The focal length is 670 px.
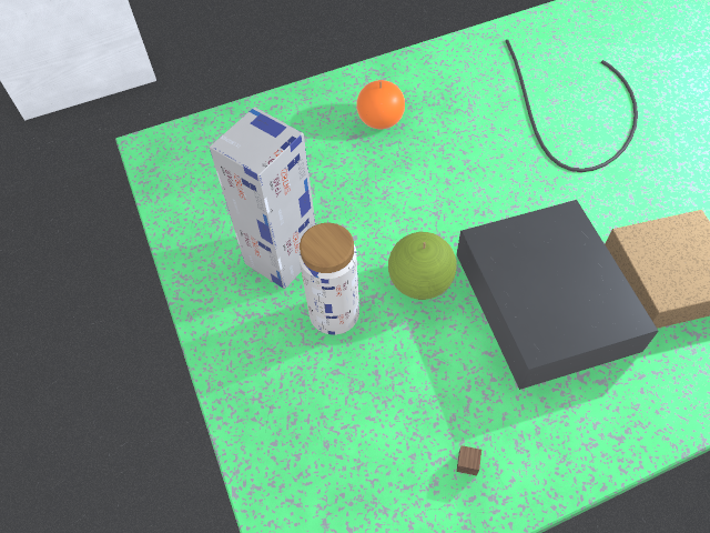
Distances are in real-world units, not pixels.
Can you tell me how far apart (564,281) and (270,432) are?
14.56 inches

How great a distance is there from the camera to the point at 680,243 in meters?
0.79

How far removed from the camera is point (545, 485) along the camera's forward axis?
0.69 m

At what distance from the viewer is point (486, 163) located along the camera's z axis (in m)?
0.93

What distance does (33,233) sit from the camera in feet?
5.36

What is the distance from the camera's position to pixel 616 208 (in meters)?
0.88

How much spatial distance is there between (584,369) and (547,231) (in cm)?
16.6

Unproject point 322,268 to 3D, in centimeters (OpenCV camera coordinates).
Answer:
(-3.3, 0.2, 66.6)

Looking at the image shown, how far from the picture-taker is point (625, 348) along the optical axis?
73.5 centimetres

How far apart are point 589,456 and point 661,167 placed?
1.423ft

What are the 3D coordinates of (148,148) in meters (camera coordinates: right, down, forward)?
(-0.298, -0.170, 0.961)

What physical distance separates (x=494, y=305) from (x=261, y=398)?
11.11 inches

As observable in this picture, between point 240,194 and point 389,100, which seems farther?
point 389,100

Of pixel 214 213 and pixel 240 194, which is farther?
pixel 214 213

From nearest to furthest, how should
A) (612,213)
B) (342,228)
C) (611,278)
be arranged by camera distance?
1. (342,228)
2. (611,278)
3. (612,213)

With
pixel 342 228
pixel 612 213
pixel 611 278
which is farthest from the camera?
pixel 612 213

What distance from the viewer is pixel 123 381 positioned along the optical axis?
55.72 inches

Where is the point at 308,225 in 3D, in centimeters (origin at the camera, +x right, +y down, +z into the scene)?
(-5.5, -4.8, 79.1)

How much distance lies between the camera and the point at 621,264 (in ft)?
2.63

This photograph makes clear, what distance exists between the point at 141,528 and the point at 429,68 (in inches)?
38.43

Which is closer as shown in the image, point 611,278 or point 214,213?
point 611,278

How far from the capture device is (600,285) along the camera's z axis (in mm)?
753

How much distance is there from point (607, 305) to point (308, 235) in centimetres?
34.0
